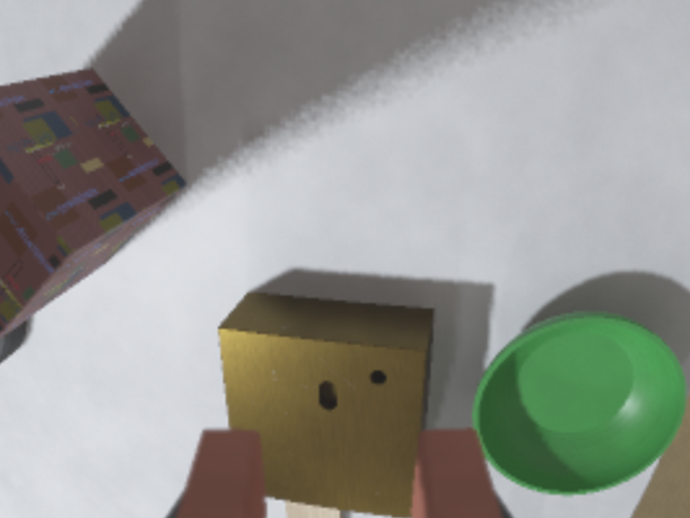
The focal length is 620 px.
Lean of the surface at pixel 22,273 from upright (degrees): 90
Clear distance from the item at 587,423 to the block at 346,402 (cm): 2.3
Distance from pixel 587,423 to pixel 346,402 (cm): 12.7
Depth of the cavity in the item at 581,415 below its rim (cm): 2.6
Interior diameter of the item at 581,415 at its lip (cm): 9.6
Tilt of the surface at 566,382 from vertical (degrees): 90
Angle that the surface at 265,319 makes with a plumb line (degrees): 1
